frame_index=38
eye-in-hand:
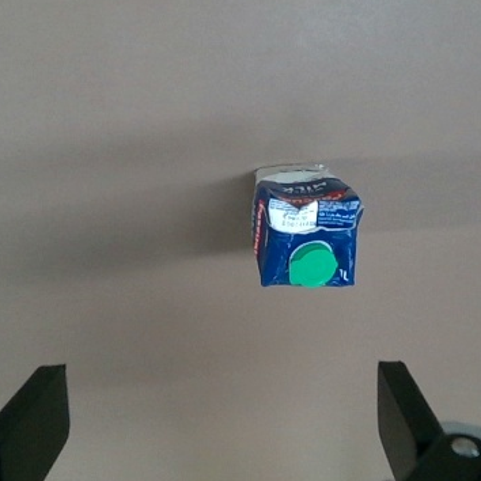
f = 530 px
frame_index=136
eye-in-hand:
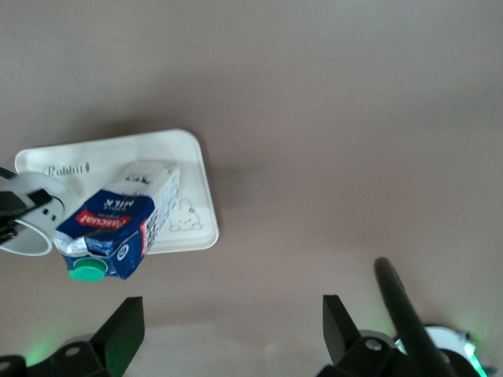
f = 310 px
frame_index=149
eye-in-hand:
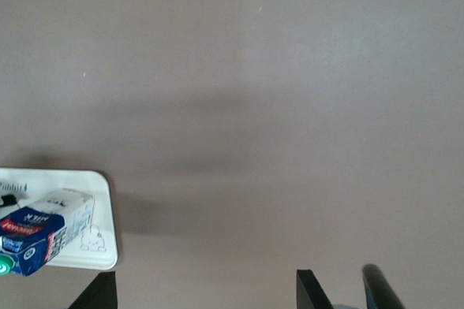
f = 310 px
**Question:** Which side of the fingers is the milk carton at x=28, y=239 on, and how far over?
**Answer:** left 27.5 cm

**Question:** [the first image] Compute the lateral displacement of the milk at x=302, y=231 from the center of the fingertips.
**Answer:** right 4.3 cm

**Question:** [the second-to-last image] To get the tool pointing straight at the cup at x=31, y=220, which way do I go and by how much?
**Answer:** left 24.8 cm, up 0.2 cm

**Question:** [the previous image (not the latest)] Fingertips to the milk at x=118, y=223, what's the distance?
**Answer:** 20.4 cm

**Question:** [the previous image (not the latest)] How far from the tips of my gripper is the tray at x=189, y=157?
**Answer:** 34.2 cm

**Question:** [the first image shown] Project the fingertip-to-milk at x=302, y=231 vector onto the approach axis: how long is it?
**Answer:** 19.7 cm

